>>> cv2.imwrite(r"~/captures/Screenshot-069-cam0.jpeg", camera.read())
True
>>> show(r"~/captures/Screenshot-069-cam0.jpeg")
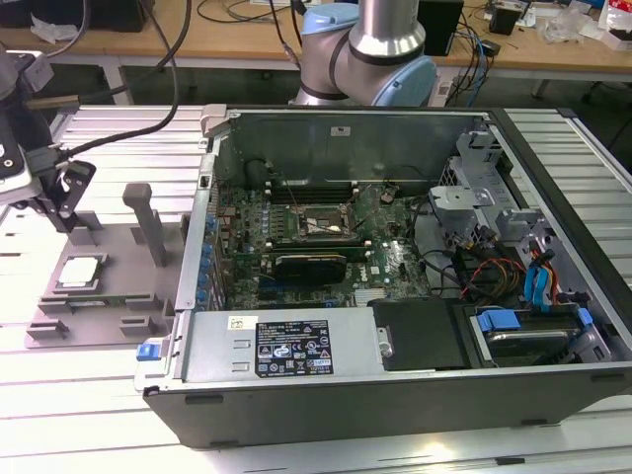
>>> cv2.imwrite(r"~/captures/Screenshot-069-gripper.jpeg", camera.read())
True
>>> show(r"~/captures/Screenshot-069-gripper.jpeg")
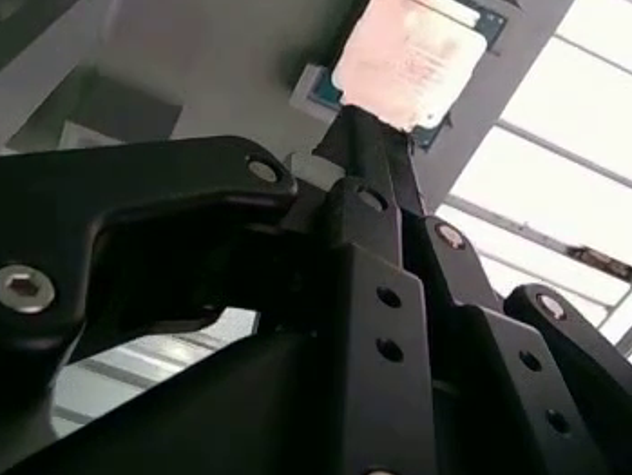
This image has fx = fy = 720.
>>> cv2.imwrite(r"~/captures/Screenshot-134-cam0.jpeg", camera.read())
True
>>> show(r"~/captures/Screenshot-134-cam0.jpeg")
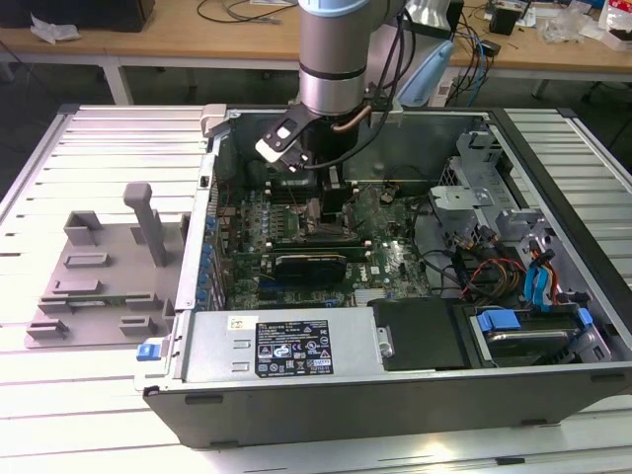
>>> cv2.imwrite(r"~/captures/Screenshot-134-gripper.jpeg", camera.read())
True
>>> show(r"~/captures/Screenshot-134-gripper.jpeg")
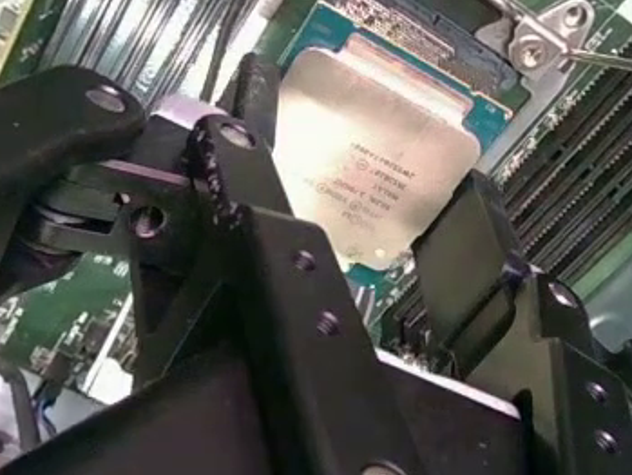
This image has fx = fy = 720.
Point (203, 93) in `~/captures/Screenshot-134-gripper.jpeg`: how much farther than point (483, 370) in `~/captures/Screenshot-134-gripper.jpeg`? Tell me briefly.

7 cm more distance.

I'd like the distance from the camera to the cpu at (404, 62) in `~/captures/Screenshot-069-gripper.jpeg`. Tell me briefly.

It's roughly 24 cm from the lens.

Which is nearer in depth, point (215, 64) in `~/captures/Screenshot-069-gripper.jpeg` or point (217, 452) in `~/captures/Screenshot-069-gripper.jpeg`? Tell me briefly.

Point (217, 452) in `~/captures/Screenshot-069-gripper.jpeg`, it seems.

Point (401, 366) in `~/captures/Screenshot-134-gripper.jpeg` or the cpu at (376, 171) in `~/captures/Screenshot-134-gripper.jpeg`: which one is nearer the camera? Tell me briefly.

point (401, 366) in `~/captures/Screenshot-134-gripper.jpeg`

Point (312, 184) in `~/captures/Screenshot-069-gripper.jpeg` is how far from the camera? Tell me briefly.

Roughly 13 cm from the viewpoint.

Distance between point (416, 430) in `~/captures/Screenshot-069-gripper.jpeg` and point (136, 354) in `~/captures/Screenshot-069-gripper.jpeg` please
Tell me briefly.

Around 29 cm, point to point.

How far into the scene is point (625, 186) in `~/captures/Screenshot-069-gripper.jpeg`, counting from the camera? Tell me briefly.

About 29 cm.

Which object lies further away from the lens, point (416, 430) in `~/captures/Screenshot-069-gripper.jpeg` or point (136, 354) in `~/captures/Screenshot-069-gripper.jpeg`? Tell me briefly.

Farther: point (136, 354) in `~/captures/Screenshot-069-gripper.jpeg`

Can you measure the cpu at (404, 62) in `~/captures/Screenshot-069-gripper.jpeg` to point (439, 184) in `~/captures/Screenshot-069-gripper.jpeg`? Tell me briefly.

6 cm

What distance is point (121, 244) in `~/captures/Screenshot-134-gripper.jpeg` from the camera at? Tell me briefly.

Its depth is about 10 cm.

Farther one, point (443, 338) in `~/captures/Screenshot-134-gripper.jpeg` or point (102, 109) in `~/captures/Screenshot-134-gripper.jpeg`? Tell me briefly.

Point (443, 338) in `~/captures/Screenshot-134-gripper.jpeg`, I'd say.

